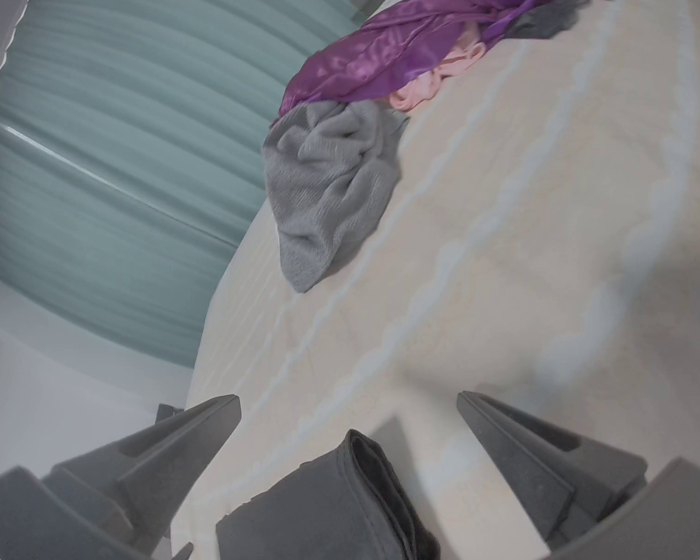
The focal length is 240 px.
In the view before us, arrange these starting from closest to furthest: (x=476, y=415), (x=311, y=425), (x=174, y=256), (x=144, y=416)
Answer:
(x=476, y=415)
(x=311, y=425)
(x=174, y=256)
(x=144, y=416)

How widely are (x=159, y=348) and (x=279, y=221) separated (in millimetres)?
2547

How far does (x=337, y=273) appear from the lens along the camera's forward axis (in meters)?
0.229

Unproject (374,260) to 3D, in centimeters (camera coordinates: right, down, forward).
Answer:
(2.0, -1.5, 19.1)

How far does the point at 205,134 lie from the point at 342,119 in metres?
1.343

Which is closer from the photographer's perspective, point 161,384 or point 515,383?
point 515,383

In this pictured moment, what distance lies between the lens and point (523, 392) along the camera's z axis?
0.078m

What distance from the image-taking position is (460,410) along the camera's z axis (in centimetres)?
9.1

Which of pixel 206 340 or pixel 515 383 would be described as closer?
pixel 515 383

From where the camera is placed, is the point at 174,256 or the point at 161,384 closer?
the point at 174,256

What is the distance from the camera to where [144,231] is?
4.153 feet

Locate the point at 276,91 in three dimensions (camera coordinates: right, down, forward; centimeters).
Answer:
(-38.7, -101.2, 104.1)

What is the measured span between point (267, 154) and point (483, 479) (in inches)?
11.33

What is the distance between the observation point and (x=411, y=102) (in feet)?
0.791

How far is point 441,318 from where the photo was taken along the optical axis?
0.124 m

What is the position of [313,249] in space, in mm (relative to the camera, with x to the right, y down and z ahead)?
(-35, -28, 224)

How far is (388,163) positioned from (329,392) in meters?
0.208

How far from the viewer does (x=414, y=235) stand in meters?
0.165

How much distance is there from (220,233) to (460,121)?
5.221ft

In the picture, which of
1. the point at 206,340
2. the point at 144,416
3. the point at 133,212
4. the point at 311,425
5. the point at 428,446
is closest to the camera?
the point at 428,446

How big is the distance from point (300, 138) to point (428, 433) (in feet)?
0.825

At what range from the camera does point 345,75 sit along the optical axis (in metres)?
0.229

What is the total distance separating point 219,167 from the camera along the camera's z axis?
3.940 ft
